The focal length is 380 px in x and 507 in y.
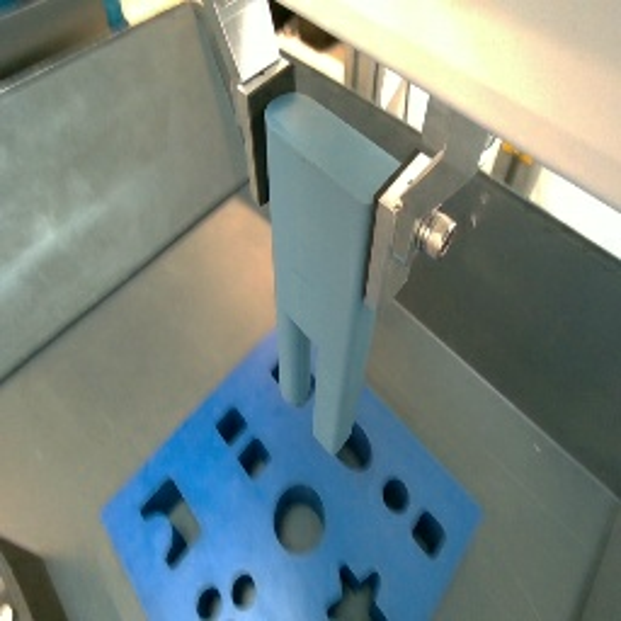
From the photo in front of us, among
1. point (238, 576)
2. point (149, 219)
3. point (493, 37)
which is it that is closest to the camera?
point (493, 37)

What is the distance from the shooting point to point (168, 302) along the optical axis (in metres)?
0.491

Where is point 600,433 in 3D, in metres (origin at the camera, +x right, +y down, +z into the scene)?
(0.285, 0.089, 0.360)

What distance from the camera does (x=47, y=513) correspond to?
371 millimetres

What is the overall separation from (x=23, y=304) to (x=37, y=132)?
155mm

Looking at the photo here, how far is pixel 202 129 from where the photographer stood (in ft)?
1.844

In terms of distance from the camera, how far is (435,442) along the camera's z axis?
39.9 cm

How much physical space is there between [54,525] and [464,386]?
0.440 metres

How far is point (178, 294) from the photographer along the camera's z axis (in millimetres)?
497

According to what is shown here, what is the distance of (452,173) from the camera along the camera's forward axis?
3.95 inches

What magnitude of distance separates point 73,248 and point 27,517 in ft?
0.782

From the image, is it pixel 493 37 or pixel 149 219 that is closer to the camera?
pixel 493 37

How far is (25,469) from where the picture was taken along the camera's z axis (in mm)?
391

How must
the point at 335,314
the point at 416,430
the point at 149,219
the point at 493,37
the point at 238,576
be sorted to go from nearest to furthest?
the point at 493,37 < the point at 335,314 < the point at 238,576 < the point at 416,430 < the point at 149,219

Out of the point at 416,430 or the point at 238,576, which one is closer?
the point at 238,576

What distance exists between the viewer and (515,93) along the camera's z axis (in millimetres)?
67

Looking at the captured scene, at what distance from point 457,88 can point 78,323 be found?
514 mm

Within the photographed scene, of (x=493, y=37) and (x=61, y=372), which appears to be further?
(x=61, y=372)

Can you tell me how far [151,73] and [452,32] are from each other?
21.41 inches

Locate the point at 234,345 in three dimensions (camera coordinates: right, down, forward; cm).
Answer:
(-8.4, 3.2, 45.8)

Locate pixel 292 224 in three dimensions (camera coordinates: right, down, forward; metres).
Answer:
(-0.004, -0.024, 0.142)

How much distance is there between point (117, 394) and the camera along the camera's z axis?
16.94 inches

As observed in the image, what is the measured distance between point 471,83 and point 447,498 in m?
0.309
